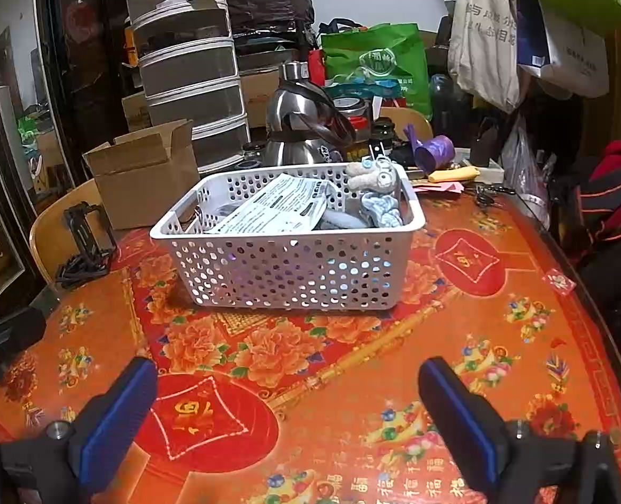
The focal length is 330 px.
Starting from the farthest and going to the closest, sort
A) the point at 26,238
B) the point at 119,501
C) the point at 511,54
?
the point at 26,238 → the point at 511,54 → the point at 119,501

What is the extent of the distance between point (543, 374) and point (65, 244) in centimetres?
90.6

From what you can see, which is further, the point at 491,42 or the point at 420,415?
the point at 491,42

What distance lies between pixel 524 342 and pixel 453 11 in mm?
842

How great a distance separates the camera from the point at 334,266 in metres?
0.332

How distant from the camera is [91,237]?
0.508 metres

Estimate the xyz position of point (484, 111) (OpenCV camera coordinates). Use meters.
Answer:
(0.642, -0.519, 0.991)

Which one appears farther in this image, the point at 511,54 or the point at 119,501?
the point at 511,54

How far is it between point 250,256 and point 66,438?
0.282 m

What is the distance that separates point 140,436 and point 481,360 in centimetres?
36.3

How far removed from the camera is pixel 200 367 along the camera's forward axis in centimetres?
33.3

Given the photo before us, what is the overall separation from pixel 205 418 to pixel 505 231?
546 millimetres

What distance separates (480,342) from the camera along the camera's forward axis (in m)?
0.324

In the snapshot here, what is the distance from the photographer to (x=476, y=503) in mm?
180

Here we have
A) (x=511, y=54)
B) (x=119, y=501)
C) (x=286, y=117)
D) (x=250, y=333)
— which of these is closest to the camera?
(x=119, y=501)

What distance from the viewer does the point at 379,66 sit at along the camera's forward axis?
1.004 metres

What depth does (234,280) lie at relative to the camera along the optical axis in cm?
36.1

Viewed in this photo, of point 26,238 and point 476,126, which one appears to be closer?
point 26,238

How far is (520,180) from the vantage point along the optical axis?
2.481 feet

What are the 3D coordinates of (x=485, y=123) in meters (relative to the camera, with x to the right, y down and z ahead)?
(0.611, -0.447, 0.951)

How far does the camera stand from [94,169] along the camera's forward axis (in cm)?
56.9

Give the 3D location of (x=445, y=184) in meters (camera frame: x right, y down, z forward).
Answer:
(0.281, -0.142, 0.629)

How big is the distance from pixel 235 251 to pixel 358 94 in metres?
0.961
